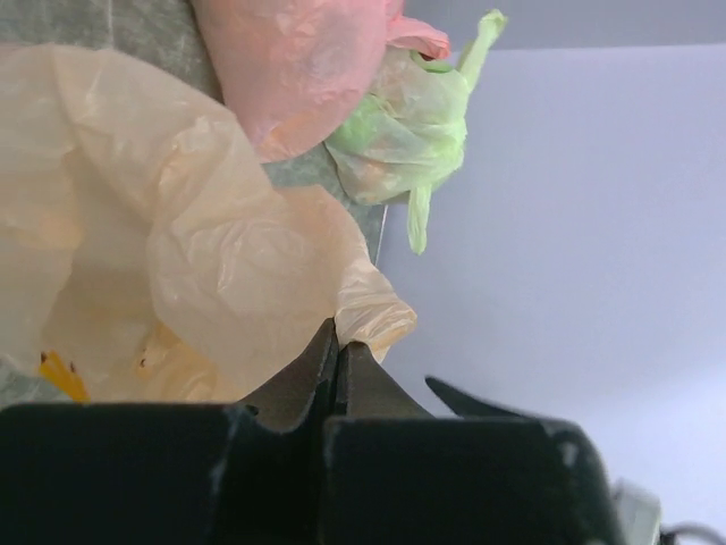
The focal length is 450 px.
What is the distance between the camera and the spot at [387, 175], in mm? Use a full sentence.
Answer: In camera coordinates, the spot at [387, 175] has a depth of 600 millimeters.
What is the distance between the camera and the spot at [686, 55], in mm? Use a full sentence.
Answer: In camera coordinates, the spot at [686, 55] has a depth of 630 millimeters.
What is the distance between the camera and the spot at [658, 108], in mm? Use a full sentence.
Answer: In camera coordinates, the spot at [658, 108] has a depth of 647 millimeters.
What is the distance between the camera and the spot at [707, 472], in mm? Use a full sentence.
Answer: In camera coordinates, the spot at [707, 472] has a depth of 628 millimeters.
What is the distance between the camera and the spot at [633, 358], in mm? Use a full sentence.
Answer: In camera coordinates, the spot at [633, 358] has a depth of 669 millimeters.
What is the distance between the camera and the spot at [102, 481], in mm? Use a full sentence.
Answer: In camera coordinates, the spot at [102, 481] has a depth of 30 millimeters.
